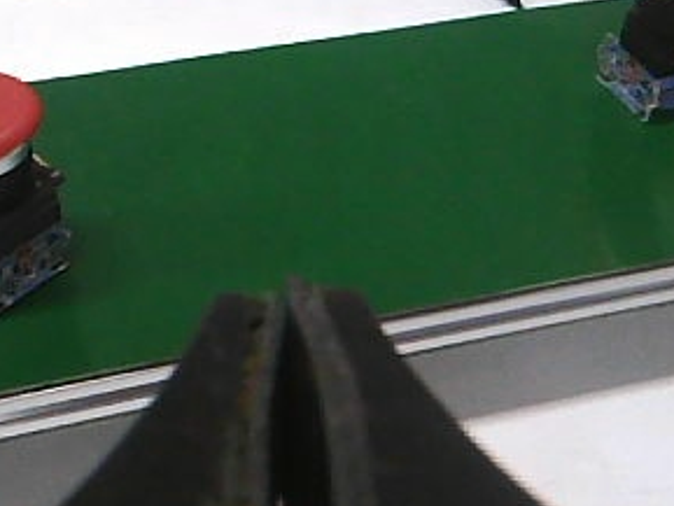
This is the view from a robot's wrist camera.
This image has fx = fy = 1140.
From the camera's viewpoint, the closer of the spot at pixel (145,73) and the spot at pixel (486,301) is the spot at pixel (486,301).
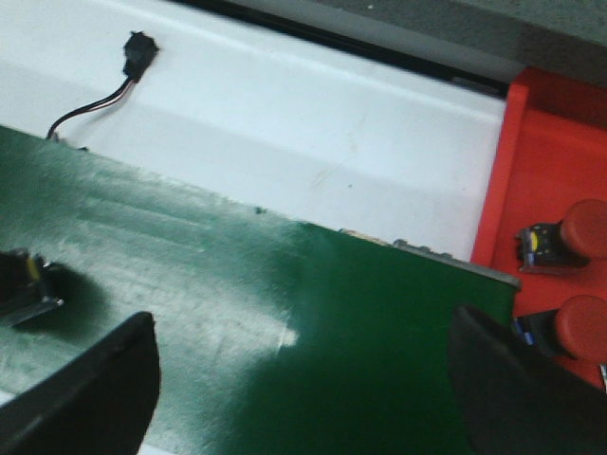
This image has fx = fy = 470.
From the camera's viewpoint, the closer of the spot at pixel (267,266) and the bright red plastic tray @ (541,142) is the spot at pixel (267,266).
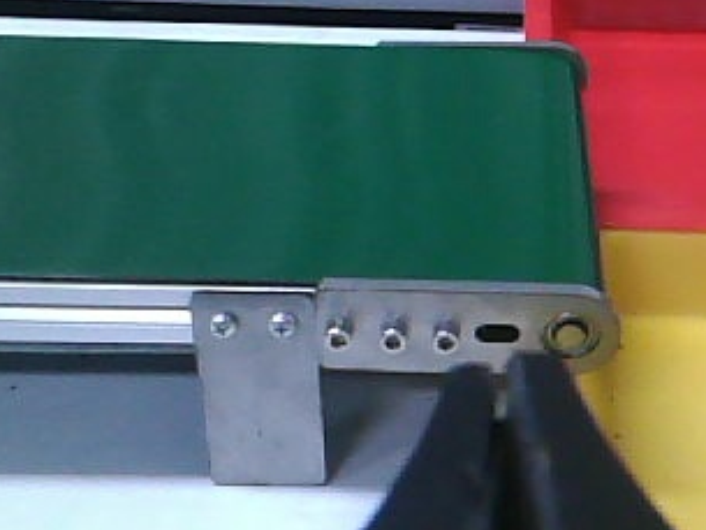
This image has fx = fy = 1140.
From the camera's viewpoint, the closer of the spot at pixel (151,473) and the spot at pixel (24,59) is the spot at pixel (151,473).
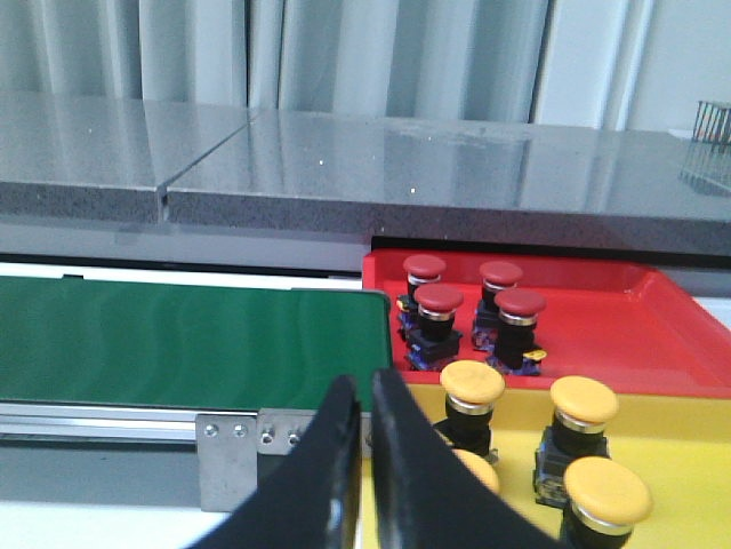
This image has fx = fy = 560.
From the camera's viewpoint, the closer of the red tray @ (640,332) and the yellow tray @ (675,447) is the yellow tray.
